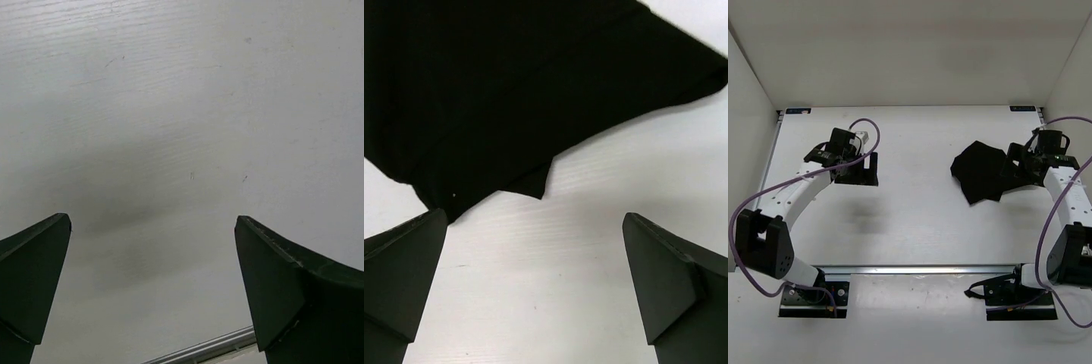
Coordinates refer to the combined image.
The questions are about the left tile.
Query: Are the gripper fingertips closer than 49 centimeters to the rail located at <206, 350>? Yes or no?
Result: Yes.
